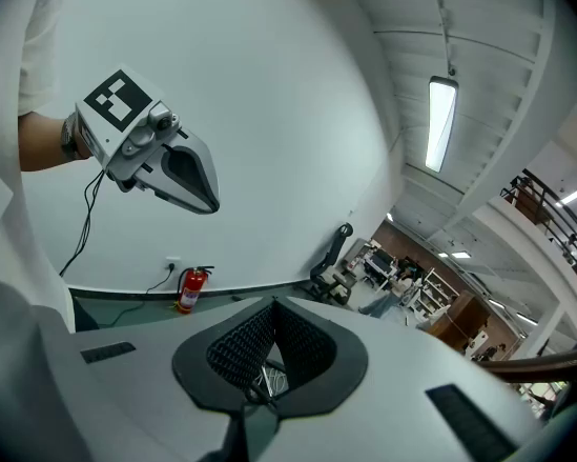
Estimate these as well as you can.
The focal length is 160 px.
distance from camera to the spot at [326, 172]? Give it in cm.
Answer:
about 118.7 centimeters
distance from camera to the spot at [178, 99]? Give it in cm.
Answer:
about 40.9 centimeters
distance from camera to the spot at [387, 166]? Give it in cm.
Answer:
about 184.5 centimeters
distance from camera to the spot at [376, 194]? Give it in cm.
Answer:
about 212.8 centimeters
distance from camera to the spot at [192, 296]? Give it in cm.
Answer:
about 91.4 centimeters
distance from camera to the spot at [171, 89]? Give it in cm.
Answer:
about 37.2 centimeters
